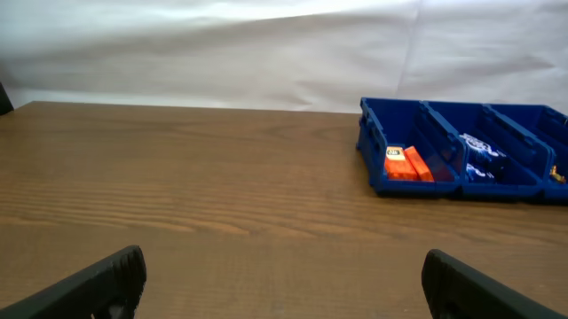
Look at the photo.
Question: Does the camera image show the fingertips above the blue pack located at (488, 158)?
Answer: no

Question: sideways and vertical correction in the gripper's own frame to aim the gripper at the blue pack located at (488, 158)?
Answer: right: 10.3 in, down: 3.7 in

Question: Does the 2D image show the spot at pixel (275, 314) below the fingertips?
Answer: yes

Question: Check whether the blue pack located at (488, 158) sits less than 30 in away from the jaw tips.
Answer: yes

